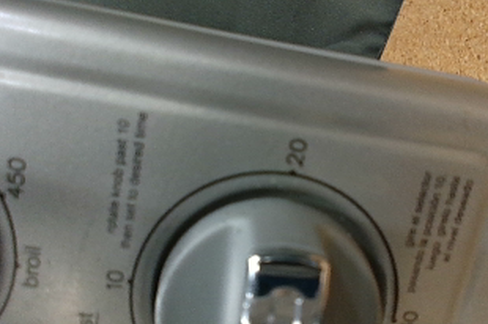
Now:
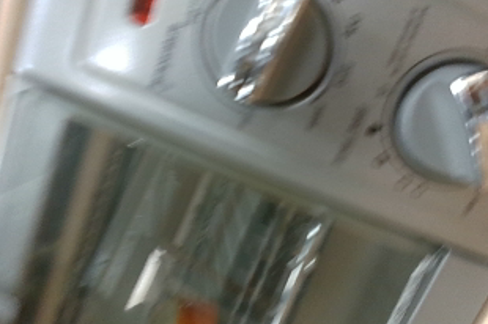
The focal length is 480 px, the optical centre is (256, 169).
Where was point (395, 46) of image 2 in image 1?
[111, 195]
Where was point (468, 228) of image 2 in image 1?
out of view
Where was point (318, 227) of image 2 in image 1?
out of view
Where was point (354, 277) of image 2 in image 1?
out of view
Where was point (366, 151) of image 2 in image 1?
out of view
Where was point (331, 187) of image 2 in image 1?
out of view
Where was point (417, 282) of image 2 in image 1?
out of view
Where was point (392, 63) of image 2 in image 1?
[117, 226]
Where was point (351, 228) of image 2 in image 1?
out of view
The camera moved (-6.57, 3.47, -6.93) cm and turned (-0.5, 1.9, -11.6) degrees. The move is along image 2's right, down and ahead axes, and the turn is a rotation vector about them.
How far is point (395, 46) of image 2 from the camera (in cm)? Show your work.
Match in image 1: (111, 195)
Lens distortion: small
Corrected for the turn = (111, 195) rotated by (0.5, -1.9, 11.6) degrees = (92, 159)
Parallax in x = 92 − 395 = -303 px
Pixels from centre = 92 − 256 = -164 px
Depth = (focal length × move right − pixels from centre × move ahead) ÷ parallax = (480 × (-6.57) − (-164) × (-6.93)) ÷ (-303) = (-3153.6 − 1136.52) ÷ (-303) = -4290.12 ÷ (-303) = 14.2 cm
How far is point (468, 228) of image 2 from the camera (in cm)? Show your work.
Match in image 1: out of view, so can't triangulate
Depth by eye ≈ 16.1 cm
